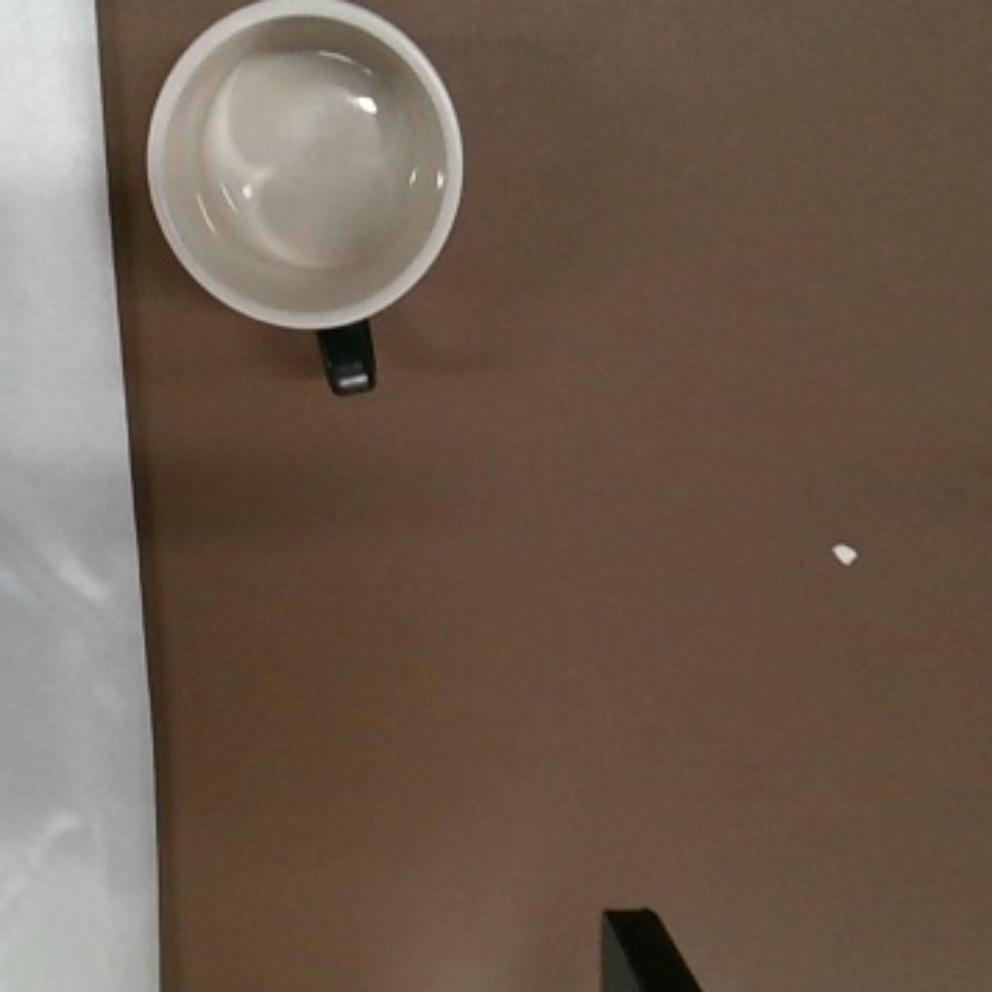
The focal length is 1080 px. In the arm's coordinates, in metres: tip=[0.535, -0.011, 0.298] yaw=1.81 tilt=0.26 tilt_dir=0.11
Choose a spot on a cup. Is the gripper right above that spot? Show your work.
Cup: pixel (305, 140)
Going straight down, the gripper lands at: (346, 416)
Error right in the picture ≈ -0.013 m
Error up in the picture ≈ 0.105 m
Picture right, in the arm's axes = (cos(yaw), sin(yaw)) = (cos(1.81), sin(1.81)) = (-0.237, 0.972)
Picture up, in the arm's axes = (-sin(yaw), cos(yaw)) = (-0.972, -0.237)
Move = error right × picture right + error up × picture up = -0.013 × (-0.237, 0.972) + 0.105 × (-0.972, -0.237) = (-0.099, -0.038) m
Goal = tip + move = (0.535, -0.011) + (-0.099, -0.038) = (0.436, -0.049) m
Length of the move = √((-0.099)² + (-0.038)²) = 0.106 m
Lined up (within 0.02 m)? 0.106 ≥ 0.02, so no
